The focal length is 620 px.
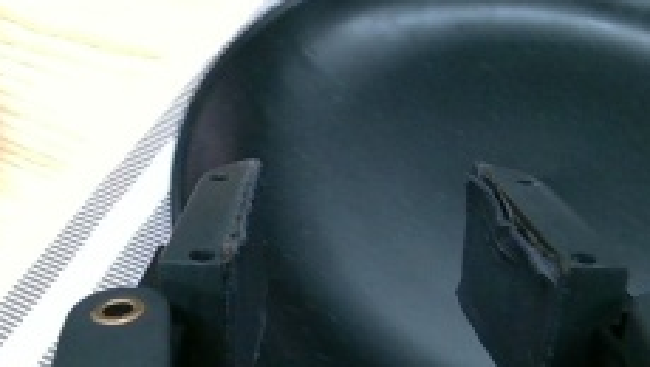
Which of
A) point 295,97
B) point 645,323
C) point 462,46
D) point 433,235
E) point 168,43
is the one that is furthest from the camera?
point 168,43

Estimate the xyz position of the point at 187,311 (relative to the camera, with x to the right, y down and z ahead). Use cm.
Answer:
(-1.7, 1.5, 7.3)

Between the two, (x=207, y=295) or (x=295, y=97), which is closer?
(x=207, y=295)

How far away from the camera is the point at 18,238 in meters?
0.185

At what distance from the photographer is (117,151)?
0.687 feet

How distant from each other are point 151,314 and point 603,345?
0.173ft

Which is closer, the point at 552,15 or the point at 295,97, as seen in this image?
the point at 295,97

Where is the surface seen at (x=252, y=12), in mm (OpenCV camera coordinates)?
(-31, -73, 262)

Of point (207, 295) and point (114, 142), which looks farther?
point (114, 142)

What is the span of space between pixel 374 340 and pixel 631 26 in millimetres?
153

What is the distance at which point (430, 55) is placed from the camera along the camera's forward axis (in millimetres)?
223

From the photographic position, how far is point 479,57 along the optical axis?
0.730ft

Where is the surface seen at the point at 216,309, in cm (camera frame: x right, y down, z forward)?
(-1.3, 1.5, 7.3)

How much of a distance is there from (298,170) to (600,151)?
9.5cm

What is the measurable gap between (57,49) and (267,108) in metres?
0.110

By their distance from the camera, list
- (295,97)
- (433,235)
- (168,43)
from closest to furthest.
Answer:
(433,235) → (295,97) → (168,43)

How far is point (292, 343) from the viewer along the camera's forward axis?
0.138 m

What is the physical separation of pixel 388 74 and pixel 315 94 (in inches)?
1.12

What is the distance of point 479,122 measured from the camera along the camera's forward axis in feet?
0.666

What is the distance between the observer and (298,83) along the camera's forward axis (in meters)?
0.207

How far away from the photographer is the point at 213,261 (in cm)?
7.3

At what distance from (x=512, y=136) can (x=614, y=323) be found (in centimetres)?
13.3

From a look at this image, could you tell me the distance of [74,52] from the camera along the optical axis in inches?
9.79
